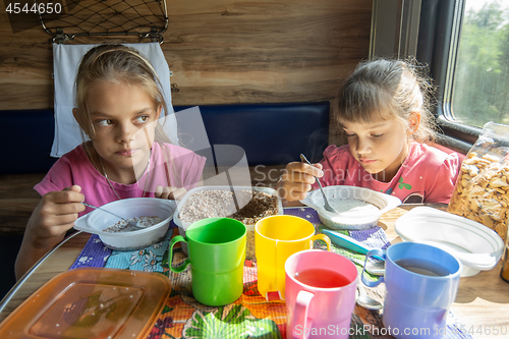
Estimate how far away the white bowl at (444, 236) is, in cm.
70.7
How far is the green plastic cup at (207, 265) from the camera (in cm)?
53.2
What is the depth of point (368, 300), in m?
0.540
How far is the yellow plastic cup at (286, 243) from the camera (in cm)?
53.8
